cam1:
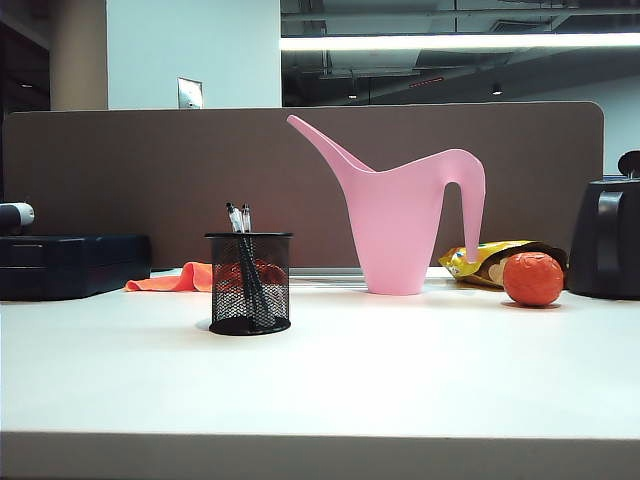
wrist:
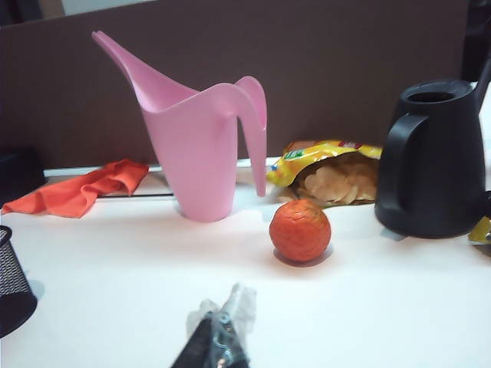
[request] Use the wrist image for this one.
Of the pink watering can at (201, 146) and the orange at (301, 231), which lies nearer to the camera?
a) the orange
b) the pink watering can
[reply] a
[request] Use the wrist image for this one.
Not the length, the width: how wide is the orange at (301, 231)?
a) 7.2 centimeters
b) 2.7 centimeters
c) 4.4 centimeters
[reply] a
